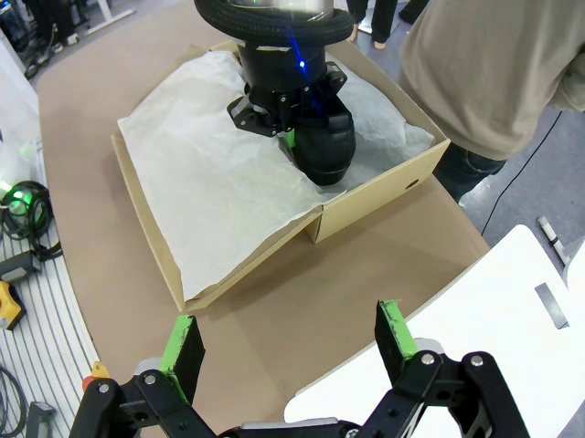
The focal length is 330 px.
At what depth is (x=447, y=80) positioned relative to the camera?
48.0cm

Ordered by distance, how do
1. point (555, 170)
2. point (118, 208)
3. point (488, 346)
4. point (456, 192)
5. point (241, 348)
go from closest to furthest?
point (488, 346)
point (241, 348)
point (118, 208)
point (456, 192)
point (555, 170)

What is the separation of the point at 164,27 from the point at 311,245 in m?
0.719

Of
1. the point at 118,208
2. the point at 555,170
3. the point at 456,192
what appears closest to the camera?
the point at 118,208

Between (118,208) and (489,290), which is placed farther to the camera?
(118,208)

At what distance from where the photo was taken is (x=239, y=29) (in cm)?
21.9

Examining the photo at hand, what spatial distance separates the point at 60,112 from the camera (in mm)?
663

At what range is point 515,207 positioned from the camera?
1.116m

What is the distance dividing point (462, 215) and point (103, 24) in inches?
124.64

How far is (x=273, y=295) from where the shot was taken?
1.416 ft

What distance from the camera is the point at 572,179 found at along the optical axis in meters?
1.114

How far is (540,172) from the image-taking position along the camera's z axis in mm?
1152

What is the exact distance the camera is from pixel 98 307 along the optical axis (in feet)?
1.508

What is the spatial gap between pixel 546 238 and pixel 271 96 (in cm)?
128.6

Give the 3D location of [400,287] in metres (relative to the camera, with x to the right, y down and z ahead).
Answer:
(0.150, 0.077, 0.419)

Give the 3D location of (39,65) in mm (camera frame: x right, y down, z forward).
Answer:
(-2334, -1551, 2231)

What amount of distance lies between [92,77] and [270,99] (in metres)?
0.695

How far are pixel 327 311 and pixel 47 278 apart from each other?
626mm

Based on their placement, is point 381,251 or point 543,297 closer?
point 543,297

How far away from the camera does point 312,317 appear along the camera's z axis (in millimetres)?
413

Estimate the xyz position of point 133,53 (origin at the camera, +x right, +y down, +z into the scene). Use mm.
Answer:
(-390, -448, 704)

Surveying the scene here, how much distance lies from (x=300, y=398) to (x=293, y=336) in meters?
0.124

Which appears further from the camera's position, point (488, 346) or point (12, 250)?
point (12, 250)
